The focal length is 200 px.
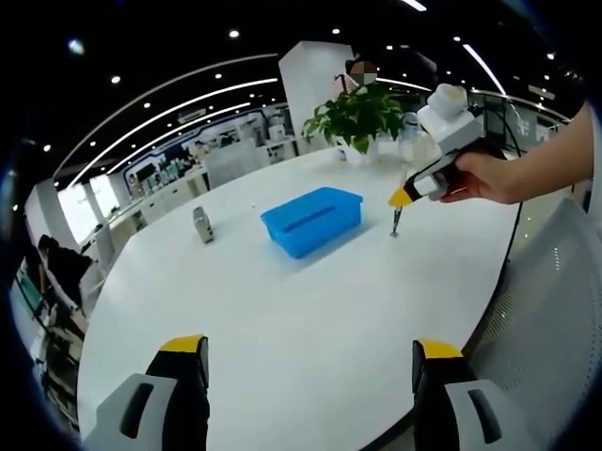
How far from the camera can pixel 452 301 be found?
19.8cm

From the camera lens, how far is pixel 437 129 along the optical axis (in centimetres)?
16.6

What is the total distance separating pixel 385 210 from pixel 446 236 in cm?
14.9

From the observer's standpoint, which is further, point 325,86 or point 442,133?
point 325,86

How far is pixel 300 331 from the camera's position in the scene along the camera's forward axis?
0.221 meters

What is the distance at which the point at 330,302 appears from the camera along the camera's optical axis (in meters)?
0.248

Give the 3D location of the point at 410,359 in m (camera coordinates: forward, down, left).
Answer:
(0.160, 0.118, -0.101)

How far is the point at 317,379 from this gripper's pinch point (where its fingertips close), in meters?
0.094

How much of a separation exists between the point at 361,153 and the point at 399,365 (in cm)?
69.5

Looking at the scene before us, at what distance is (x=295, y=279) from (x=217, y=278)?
6.07 inches

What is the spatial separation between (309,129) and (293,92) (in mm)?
2882

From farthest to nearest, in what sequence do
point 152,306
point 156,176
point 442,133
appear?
point 156,176
point 152,306
point 442,133

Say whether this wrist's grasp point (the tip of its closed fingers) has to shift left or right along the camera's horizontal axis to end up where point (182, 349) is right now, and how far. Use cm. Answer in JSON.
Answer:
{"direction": "left", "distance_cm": 7.1}

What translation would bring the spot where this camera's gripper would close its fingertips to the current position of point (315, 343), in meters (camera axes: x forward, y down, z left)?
(0.088, 0.053, -0.001)

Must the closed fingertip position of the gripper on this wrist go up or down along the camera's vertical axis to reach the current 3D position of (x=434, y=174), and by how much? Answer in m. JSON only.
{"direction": "up", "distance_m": 0.147}

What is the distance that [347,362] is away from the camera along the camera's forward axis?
177 millimetres

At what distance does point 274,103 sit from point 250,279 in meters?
5.134

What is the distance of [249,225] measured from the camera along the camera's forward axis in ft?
1.576

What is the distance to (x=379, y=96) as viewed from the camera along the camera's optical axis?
1.728 ft

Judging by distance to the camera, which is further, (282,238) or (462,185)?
(282,238)

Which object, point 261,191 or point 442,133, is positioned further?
point 261,191

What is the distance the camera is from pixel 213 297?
11.54 inches

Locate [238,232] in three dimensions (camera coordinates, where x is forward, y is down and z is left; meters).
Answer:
(0.464, -0.028, 0.180)

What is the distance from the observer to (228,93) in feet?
11.173

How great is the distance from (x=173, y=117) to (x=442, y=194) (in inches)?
211.86

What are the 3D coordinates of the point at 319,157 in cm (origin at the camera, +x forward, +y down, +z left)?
(100.0, -46.7, -4.0)

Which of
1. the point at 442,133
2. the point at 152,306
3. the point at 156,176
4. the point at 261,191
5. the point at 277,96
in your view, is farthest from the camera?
the point at 277,96
